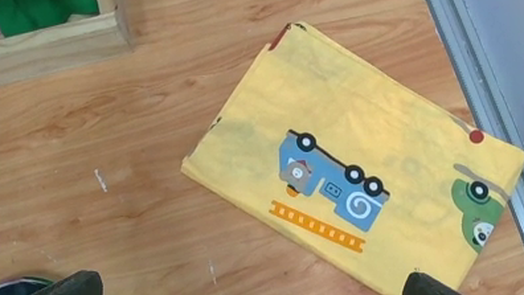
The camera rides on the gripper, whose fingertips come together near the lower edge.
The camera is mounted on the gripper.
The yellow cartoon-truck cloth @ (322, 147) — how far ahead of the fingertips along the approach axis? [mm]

Looks like 294 mm.

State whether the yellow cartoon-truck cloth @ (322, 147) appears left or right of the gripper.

That's right.

